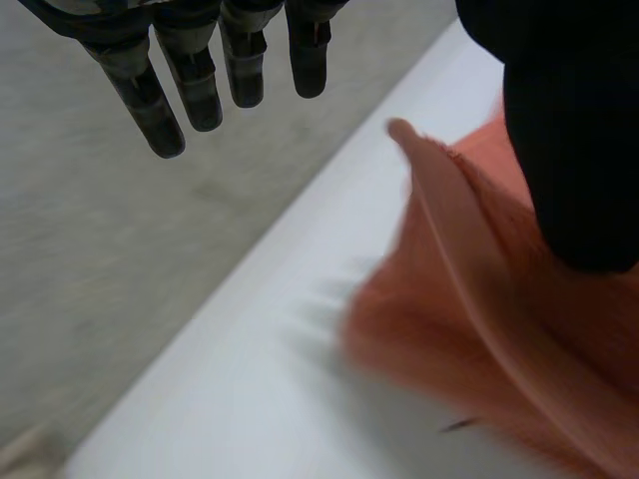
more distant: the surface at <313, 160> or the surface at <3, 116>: surface at <313, 160>
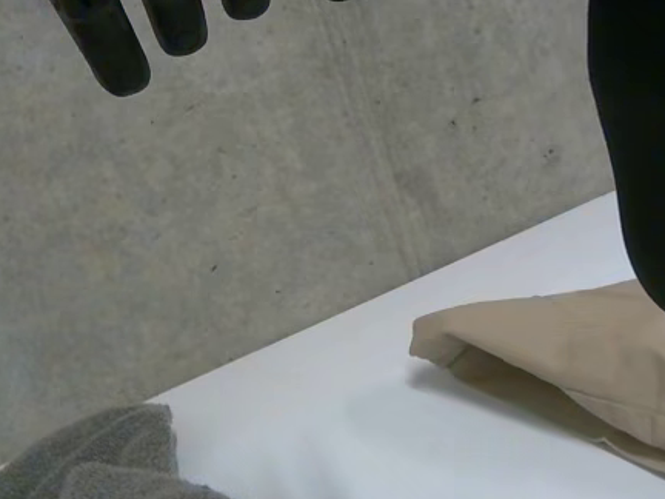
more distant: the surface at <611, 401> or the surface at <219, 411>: surface at <219, 411>
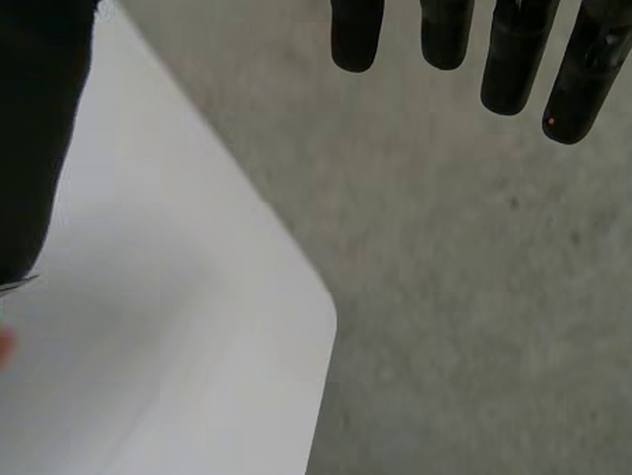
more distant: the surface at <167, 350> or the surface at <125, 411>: surface at <167, 350>
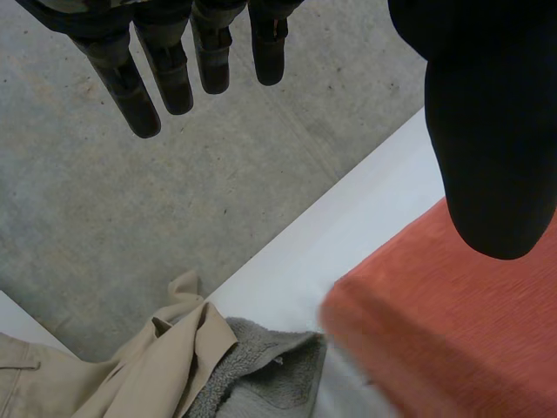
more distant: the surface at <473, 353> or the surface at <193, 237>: surface at <193, 237>
